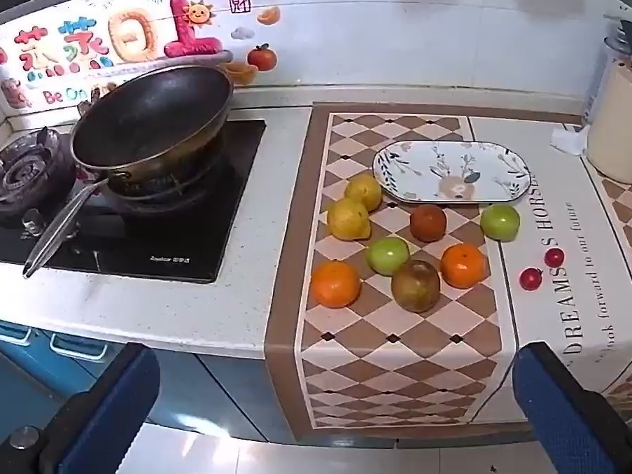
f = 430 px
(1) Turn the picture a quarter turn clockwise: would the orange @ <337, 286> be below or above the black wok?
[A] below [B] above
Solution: A
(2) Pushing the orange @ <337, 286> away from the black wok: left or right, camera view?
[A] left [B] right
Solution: B
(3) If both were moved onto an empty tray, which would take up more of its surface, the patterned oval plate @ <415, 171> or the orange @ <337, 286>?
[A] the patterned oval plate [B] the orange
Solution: A
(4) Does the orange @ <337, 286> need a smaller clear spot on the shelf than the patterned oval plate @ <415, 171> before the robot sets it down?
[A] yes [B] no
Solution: A
